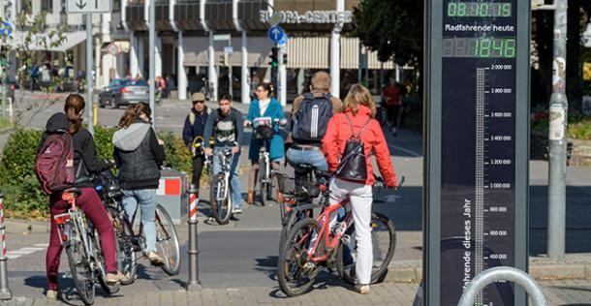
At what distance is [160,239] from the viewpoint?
12.4m

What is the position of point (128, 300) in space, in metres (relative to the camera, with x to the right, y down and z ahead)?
(-1.41, 1.25, 11.14)

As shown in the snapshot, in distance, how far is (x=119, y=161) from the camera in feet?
40.3

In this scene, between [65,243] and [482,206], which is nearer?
[482,206]

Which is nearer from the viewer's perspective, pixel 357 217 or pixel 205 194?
pixel 357 217

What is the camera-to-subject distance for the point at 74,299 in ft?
36.6

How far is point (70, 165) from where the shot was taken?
428 inches

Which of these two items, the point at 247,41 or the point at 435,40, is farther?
the point at 247,41

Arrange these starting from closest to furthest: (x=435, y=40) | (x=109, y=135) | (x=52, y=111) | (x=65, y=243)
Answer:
(x=435, y=40) → (x=65, y=243) → (x=109, y=135) → (x=52, y=111)

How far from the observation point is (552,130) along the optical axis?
12297 millimetres

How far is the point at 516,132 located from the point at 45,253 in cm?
741

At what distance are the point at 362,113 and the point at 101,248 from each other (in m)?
2.49

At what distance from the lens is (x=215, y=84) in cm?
7312

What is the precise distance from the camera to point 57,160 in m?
10.8

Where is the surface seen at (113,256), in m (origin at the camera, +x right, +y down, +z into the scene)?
(-1.53, 0.87, 11.06)

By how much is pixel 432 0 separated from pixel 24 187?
31.7 feet

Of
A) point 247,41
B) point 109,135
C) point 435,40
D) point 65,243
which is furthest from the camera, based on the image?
point 247,41

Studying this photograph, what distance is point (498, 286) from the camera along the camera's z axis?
8.59 m

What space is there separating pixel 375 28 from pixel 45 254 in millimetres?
31393

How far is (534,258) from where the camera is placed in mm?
12617

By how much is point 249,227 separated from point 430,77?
856cm

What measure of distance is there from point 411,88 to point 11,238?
3231cm

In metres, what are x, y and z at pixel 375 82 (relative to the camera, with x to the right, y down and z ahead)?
(4.22, -3.71, 69.44)
